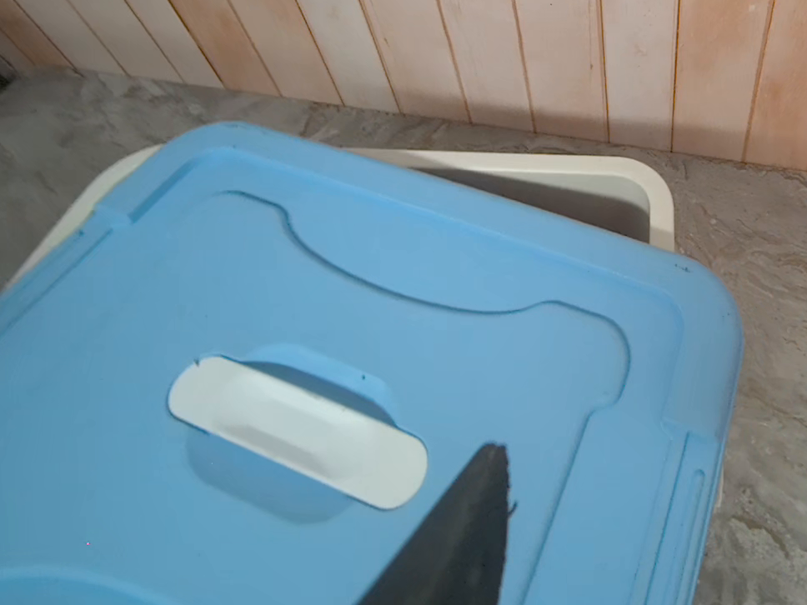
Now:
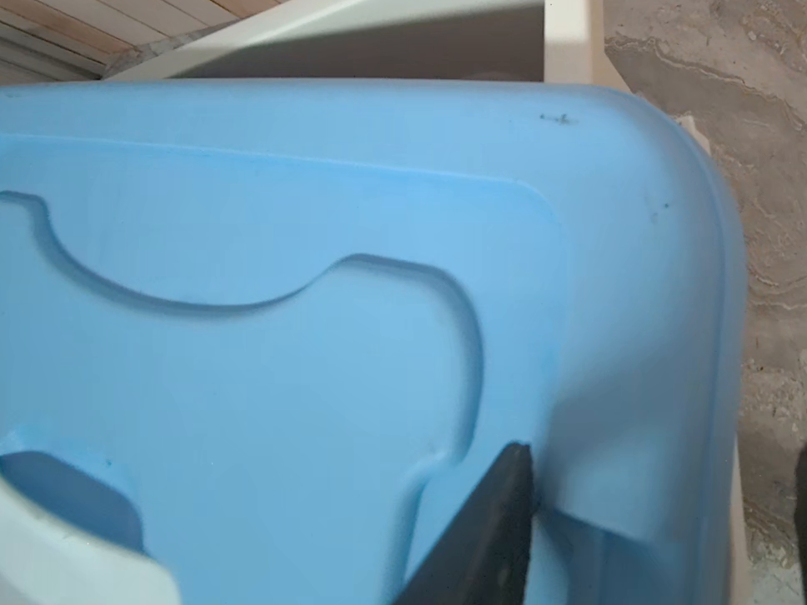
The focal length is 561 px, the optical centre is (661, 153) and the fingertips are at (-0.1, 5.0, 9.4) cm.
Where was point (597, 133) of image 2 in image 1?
[704, 282]
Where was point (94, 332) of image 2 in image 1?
[340, 299]
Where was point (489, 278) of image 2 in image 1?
[638, 333]
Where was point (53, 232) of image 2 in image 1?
[294, 230]
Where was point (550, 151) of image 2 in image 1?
[682, 284]
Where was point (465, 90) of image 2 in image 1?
[626, 240]
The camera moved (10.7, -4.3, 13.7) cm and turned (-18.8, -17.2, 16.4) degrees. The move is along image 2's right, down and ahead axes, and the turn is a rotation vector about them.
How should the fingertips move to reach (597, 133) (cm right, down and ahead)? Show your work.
Match in image 1: (704, 282)
Lens distortion: small
With the camera's turn undone = (704, 282) rotated by (18.8, 17.2, -16.4) degrees = (890, 55)
Disparity in x = 890 − 597 = 293 px
Pixels from centre = 890 − 661 = 229 px
Depth = (focal length × move right − pixels from centre × move ahead) ÷ disparity = (561 × 10.7 − 229 × 13.7) ÷ 293 = (6002.7 − 3137.3) ÷ 293 = 2865.4 ÷ 293 = 9.8 cm
Right of the camera = (x − centre x) × depth ÷ focal length = (597 − 661) × 9.8 ÷ 561 = -1.1 cm
Down from the camera = (y − centre y) × depth ÷ focal length = (133 − 153) × 9.8 ÷ 561 = -0.3 cm
From the fingertips = (right, down, depth) − fingertips = (-1.1, -0.3, 9.8) − (-0.1, 5.0, 9.4) = (-1.0, -5.3, 0.4) cm
Is that point where the fingertips would close? no
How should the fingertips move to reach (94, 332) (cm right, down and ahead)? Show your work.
Match in image 1: (340, 299)
Lens distortion: small
With the camera's turn undone = (340, 299) rotated by (18.8, 17.2, -16.4) degrees = (565, 158)
Disparity in x = 565 − 94 = 471 px
Pixels from centre = 565 − 661 = -96 px
Depth = (focal length × move right − pixels from centre × move ahead) ÷ disparity = (561 × 10.7 − (-96) × 13.7) ÷ 471 = (6002.7 − (-1315.2)) ÷ 471 = 7317.9 ÷ 471 = 15.5 cm
Right of the camera ≈ -15.7 cm
Down from the camera ≈ 4.7 cm
From the fingertips = (right, down, depth) − fingertips = (-15.7, 4.7, 15.5) − (-0.1, 5.0, 9.4) = (-15.6, -0.3, 6.1) cm
Is that point where the fingertips would close? no
